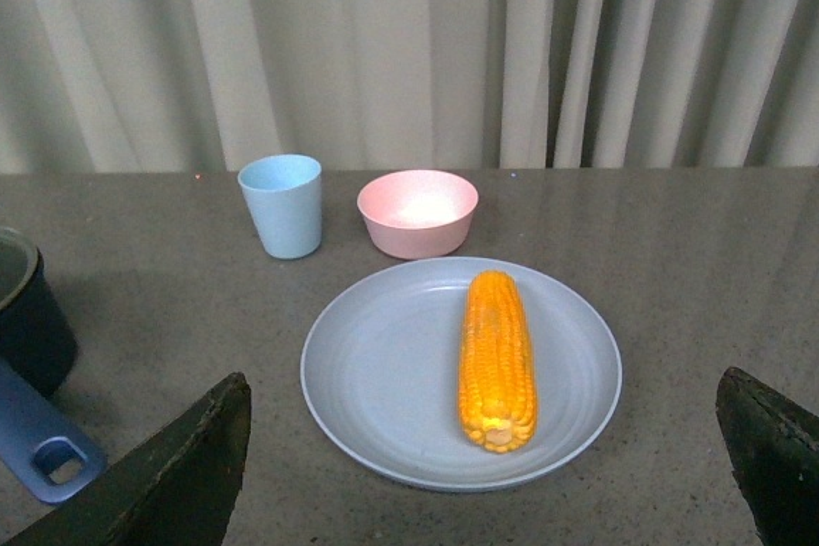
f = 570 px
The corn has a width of 0.047 metres.
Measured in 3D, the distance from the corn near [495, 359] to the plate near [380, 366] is 0.098 metres.
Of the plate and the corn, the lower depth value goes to the corn.
